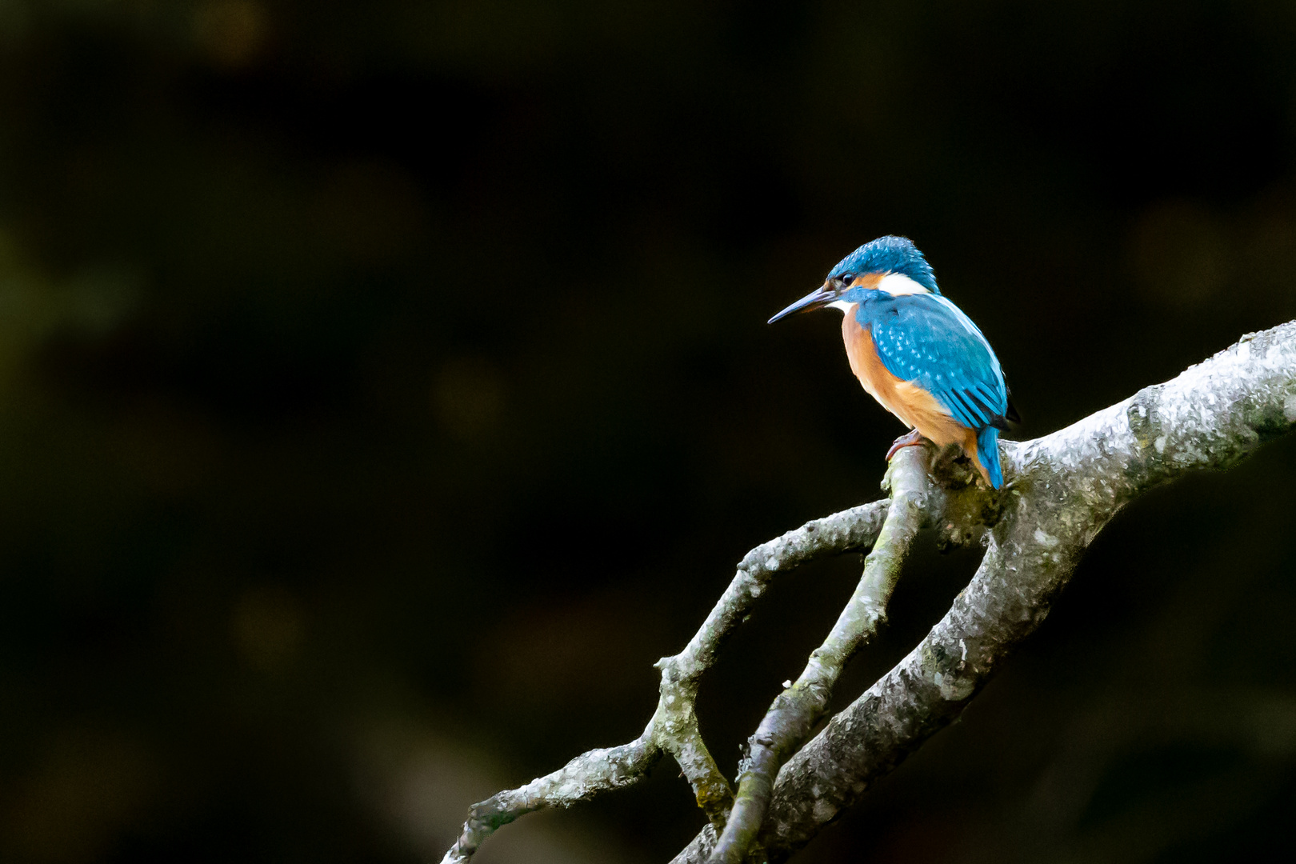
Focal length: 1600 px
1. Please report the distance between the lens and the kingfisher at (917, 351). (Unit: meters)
~0.711 m.
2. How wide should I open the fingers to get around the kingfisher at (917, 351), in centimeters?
~5.6 cm.
